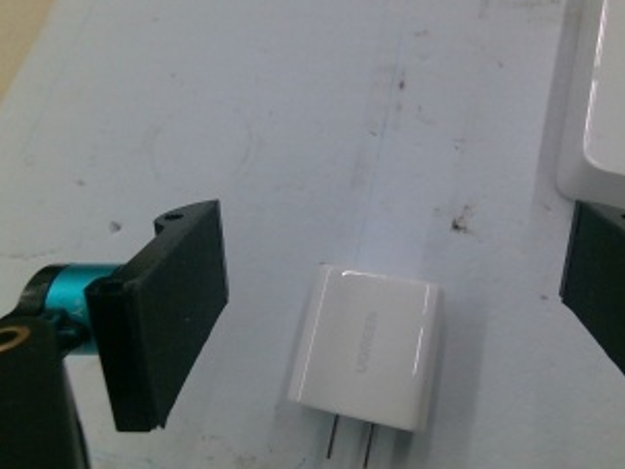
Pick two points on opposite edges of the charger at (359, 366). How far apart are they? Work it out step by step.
Physical size ≈ 4.5 cm
Endpoints: (297, 355), (429, 379)
Apparent size = sqrt((429 - 297)^2 + (379 - 355)^2) = 134 px
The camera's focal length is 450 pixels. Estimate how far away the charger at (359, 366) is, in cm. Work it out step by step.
Depth = focal length * physical size / apparent size = 450 * 4.5 / 134 = 15.1 cm
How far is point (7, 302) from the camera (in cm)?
20.0
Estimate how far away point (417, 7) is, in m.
0.231
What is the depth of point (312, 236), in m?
0.196
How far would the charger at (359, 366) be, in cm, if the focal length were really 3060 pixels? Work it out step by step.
Depth = focal length * physical size / apparent size = 3060 * 4.5 / 134 = 102.8 cm
